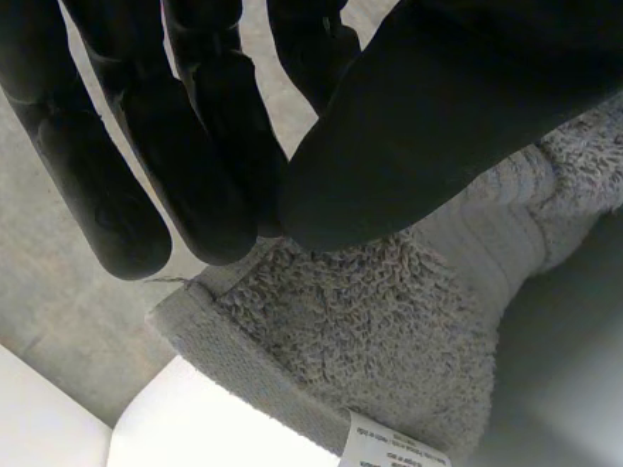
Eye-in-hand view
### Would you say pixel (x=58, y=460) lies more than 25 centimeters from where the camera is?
Yes

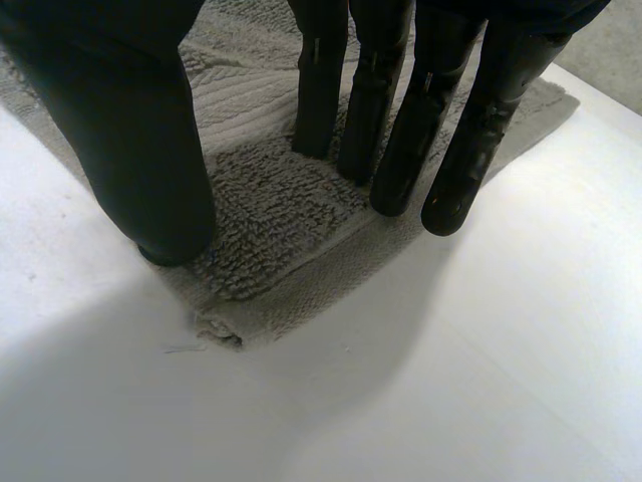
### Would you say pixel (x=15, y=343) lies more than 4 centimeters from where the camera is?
Yes

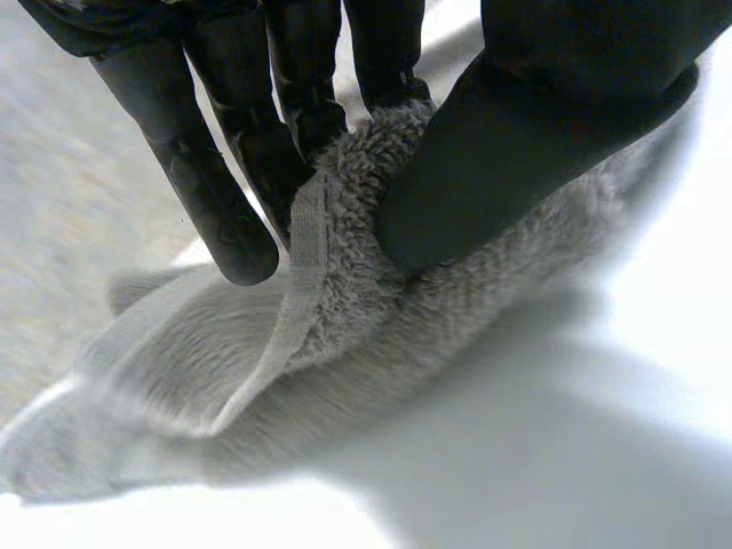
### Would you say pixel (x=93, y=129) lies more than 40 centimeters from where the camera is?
Yes

